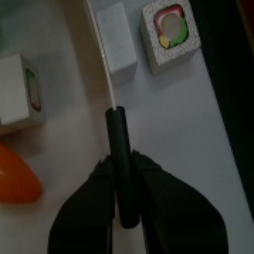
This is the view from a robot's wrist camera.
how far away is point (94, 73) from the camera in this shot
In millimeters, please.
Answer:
Somewhere near 231 millimeters.
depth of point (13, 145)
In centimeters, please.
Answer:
Roughly 22.1 centimeters from the viewpoint.
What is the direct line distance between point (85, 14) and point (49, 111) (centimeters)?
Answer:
~8.5 centimeters
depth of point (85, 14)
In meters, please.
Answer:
Estimated at 0.235 meters.
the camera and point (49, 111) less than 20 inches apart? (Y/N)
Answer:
Y.
